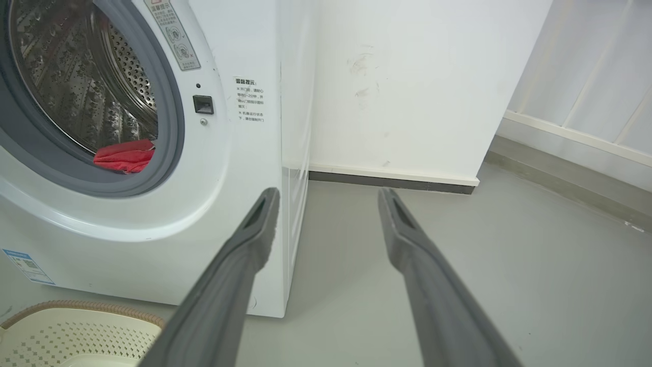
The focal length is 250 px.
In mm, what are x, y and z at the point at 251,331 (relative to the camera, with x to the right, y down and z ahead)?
(-155, 323, 529)

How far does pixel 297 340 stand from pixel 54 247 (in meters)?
0.515

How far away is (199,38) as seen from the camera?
265 millimetres

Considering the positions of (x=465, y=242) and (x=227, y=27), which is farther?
(x=465, y=242)

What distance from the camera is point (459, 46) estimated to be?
747mm

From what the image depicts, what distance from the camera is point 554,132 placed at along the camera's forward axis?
1217mm

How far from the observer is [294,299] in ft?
2.000

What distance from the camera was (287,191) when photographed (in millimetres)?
399

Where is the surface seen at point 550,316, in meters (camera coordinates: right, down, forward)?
(0.576, 0.348, 0.605)

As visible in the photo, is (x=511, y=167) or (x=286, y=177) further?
(x=511, y=167)

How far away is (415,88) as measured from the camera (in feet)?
2.702

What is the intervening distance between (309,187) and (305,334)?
22.02 inches

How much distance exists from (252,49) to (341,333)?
568 mm

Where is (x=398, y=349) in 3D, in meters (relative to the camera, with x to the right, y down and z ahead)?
(0.159, 0.364, 0.528)

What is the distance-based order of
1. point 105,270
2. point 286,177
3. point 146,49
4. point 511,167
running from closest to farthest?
point 146,49, point 286,177, point 105,270, point 511,167

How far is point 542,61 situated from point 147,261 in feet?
5.566

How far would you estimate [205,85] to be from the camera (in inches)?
11.58

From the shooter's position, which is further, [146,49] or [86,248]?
[86,248]

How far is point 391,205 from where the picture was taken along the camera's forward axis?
0.324 feet

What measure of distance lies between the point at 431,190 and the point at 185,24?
3.249ft

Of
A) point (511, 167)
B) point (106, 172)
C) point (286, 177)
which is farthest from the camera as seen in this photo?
point (511, 167)

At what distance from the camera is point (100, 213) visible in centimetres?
42.2

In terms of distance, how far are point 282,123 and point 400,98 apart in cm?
65.2
